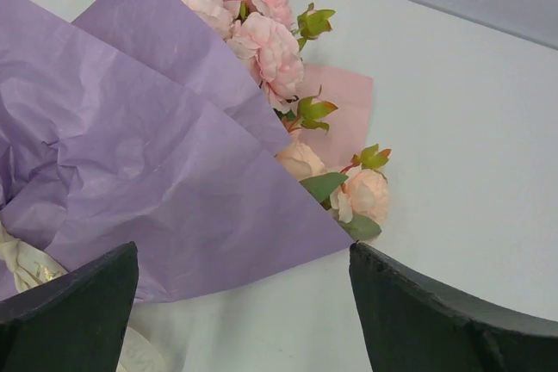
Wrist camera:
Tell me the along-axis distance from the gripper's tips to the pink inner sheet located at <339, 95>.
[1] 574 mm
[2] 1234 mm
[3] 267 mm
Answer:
[3] 267 mm
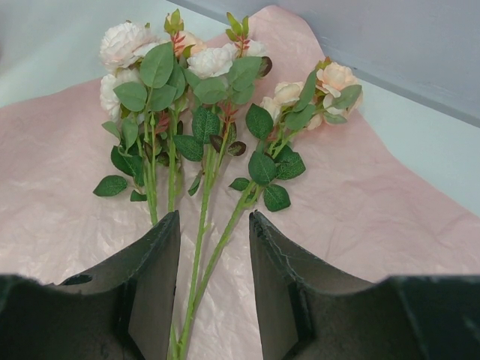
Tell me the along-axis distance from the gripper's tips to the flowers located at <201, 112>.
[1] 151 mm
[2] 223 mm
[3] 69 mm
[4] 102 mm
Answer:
[2] 223 mm
